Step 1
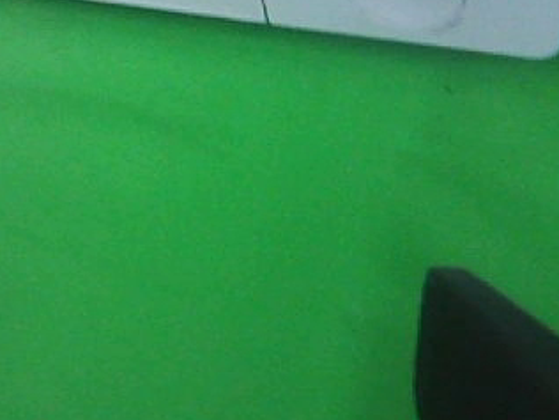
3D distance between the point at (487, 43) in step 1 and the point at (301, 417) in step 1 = 123 mm.
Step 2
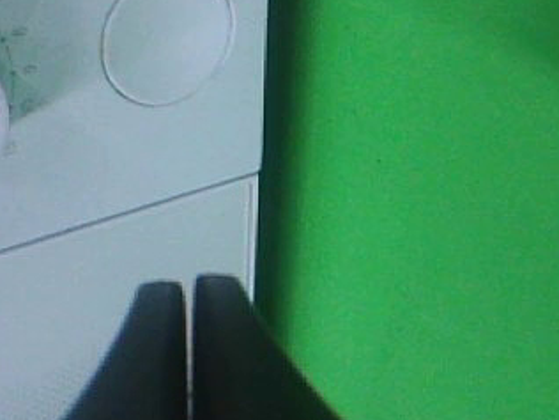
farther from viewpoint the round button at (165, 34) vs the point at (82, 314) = The point at (82, 314).
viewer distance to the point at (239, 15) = 209 mm.
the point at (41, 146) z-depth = 199 mm.
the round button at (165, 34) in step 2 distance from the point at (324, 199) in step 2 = 65 mm.
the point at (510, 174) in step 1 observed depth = 287 mm.
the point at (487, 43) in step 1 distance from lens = 274 mm.
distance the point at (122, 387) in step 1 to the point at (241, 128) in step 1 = 92 mm.
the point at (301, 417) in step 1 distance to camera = 265 mm.
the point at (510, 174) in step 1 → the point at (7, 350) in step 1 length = 166 mm.
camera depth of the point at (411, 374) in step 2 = 222 mm.
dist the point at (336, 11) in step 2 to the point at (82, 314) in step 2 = 102 mm.
